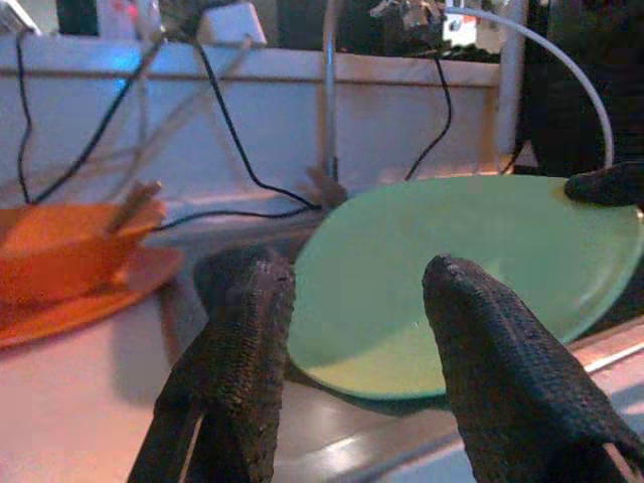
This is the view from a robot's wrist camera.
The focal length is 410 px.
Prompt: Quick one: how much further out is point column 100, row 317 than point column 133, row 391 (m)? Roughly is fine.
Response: 0.08 metres

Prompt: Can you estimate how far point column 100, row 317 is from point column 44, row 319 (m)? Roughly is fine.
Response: 0.04 metres

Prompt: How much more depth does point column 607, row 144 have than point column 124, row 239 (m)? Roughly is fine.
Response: 0.12 metres

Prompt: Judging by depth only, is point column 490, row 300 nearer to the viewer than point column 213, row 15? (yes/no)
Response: Yes

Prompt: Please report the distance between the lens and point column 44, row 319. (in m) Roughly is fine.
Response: 0.30 metres

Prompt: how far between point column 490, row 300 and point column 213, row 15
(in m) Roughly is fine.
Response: 0.55 metres

